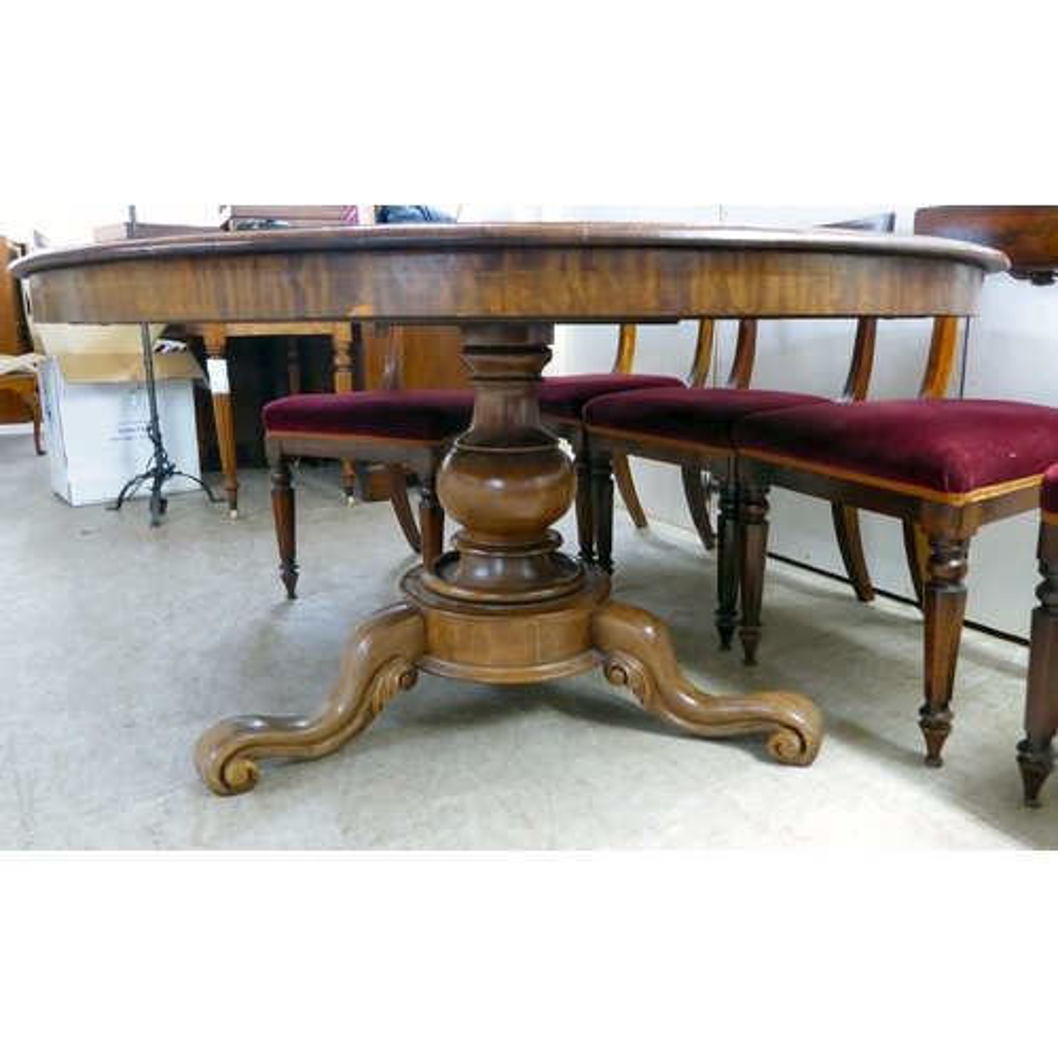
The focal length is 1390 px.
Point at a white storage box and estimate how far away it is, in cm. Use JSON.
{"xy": [117, 420], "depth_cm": 415.7}
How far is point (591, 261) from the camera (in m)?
1.647
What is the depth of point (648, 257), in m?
1.655
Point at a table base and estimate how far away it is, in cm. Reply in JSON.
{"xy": [504, 661], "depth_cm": 215.7}
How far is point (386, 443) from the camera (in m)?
2.698
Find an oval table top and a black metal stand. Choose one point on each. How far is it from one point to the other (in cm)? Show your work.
Oval table top: pixel (502, 276), depth ~ 164.5 cm
Black metal stand: pixel (159, 455), depth ~ 399.2 cm
Difference across the image ~ 103.6 cm
Depth difference = 399.2 - 164.5 = 234.7 cm
Distance = sqrt(difference across the image**2 + depth difference**2) = sqrt(103.6**2 + 234.7**2) = 256.5 cm
